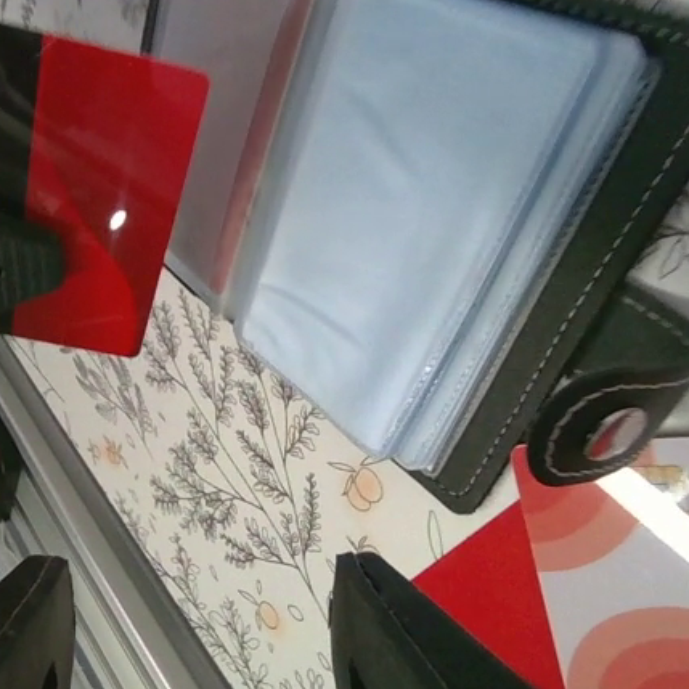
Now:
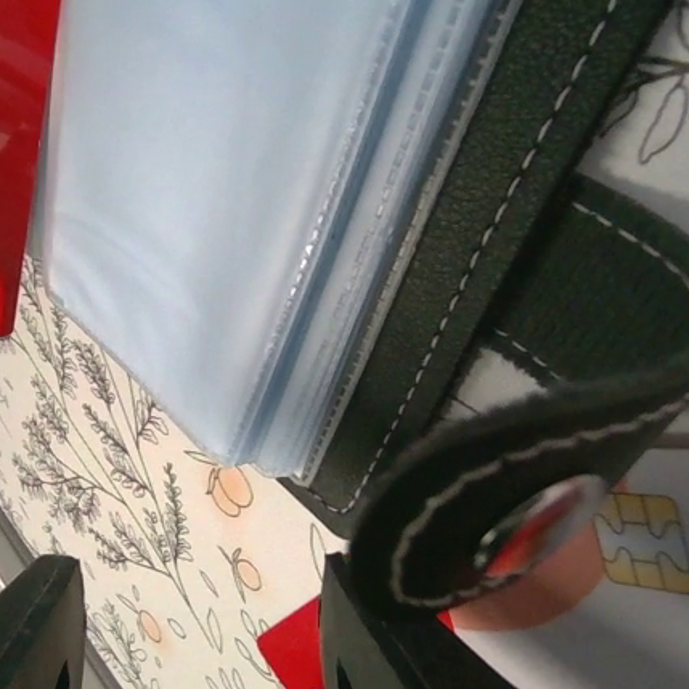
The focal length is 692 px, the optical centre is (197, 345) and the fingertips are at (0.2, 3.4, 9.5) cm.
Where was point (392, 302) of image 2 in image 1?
[509, 351]
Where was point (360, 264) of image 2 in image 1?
[493, 323]
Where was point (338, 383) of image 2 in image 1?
[467, 402]
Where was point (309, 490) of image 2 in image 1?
[435, 481]
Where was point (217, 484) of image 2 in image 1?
[353, 486]
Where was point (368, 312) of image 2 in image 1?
[493, 356]
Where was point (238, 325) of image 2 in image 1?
[400, 361]
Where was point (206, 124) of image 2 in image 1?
[393, 236]
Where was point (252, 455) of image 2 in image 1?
[398, 450]
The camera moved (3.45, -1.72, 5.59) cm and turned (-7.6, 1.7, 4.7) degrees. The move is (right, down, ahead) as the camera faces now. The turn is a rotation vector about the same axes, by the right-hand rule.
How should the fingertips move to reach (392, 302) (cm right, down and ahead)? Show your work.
Match in image 1: (509, 351)
Lens distortion: small
With the camera's turn undone = (509, 351) rotated by (7.6, -1.7, -4.7) degrees = (483, 235)
Shift in x = 483 - 392 = 91 px
Pixels from centre = 483 - 197 = 286 px
Depth = (focal length * move right - pixels from centre * move ahead) / shift = (692 * 3.45 - 286 * 5.59) / 91 = (2387.4 - 1598.74) / 91 = 788.66 / 91 = 8.7 cm
Right of the camera = (x - centre x) * depth / focal length = (392 - 197) * 8.7 / 692 = 2.5 cm
Down from the camera = (y - centre y) * depth / focal length = (302 - 345) * 8.7 / 692 = -0.5 cm
From the fingertips = (right, down, depth) - fingertips = (2.5, -0.5, 8.7) - (0.2, 3.4, 9.5) = (2.3, -3.9, -0.8) cm
Is that point where the fingertips would close? no
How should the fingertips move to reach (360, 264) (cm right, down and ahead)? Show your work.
Match in image 1: (493, 323)
Lens distortion: small
With the camera's turn undone = (493, 323) rotated by (7.6, -1.7, -4.7) degrees = (467, 208)
Shift in x = 467 - 360 = 107 px
Pixels from centre = 467 - 197 = 270 px
Depth = (focal length * move right - pixels from centre * move ahead) / shift = (692 * 3.45 - 270 * 5.59) / 107 = (2387.4 - 1509.3) / 107 = 878.1 / 107 = 8.2 cm
Right of the camera = (x - centre x) * depth / focal length = (360 - 197) * 8.2 / 692 = 1.9 cm
Down from the camera = (y - centre y) * depth / focal length = (264 - 345) * 8.2 / 692 = -1.0 cm
From the fingertips = (right, down, depth) - fingertips = (1.9, -1.0, 8.2) - (0.2, 3.4, 9.5) = (1.7, -4.4, -1.3) cm
Is that point where the fingertips would close? no
